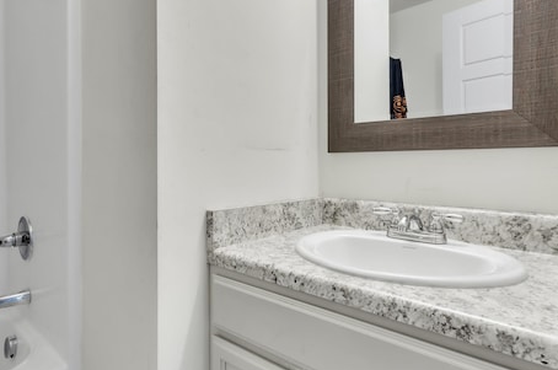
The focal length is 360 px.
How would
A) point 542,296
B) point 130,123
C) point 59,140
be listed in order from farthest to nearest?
point 59,140 → point 130,123 → point 542,296

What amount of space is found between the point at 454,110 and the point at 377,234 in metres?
0.40

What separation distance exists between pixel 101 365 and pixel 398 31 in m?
1.31

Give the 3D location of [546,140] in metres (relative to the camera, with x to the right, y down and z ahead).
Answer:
(0.62, -0.11, 0.90)

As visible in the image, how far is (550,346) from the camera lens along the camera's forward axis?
47cm

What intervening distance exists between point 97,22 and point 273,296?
0.84 m

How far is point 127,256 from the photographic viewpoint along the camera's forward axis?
86cm

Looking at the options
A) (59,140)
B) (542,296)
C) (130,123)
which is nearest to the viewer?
(542,296)

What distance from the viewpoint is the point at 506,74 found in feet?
3.12

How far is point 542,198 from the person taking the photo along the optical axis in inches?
35.9

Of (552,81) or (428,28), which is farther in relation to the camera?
(428,28)

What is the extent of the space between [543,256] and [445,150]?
0.34 m

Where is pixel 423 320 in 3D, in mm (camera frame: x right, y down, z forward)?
(209, 198, 557)

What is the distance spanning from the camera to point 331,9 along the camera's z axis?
1.23 meters

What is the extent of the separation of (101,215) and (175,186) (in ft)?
0.99

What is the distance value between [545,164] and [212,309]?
87cm

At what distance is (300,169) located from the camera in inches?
47.5

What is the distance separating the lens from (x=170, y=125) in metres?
0.78

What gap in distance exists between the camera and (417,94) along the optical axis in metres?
1.10

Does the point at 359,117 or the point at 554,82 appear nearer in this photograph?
the point at 554,82

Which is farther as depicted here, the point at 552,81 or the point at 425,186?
the point at 425,186

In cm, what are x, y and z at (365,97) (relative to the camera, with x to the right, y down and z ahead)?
(28, -29, 119)

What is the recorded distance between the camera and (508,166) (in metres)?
0.96
